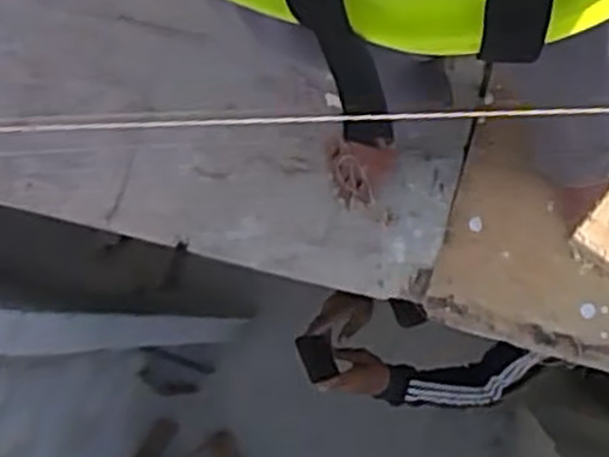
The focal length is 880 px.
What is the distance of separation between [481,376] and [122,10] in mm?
933

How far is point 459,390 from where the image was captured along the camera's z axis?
171.2cm

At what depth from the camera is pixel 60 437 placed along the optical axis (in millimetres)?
2535

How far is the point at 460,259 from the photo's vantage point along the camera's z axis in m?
1.20

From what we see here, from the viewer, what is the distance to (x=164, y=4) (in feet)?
4.35

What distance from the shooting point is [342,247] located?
4.029 ft

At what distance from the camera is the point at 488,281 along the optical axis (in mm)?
1200

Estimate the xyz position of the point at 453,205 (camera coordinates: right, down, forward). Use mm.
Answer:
(213, -31, 1226)

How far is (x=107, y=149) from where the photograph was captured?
1303 millimetres

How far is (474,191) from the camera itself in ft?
4.01

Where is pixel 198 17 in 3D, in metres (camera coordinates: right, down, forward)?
(-0.146, -0.311, 1.319)

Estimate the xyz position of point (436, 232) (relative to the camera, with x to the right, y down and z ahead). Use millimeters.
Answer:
(189, 5, 1222)

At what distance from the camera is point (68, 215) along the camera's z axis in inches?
50.28

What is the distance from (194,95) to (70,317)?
2.394 feet
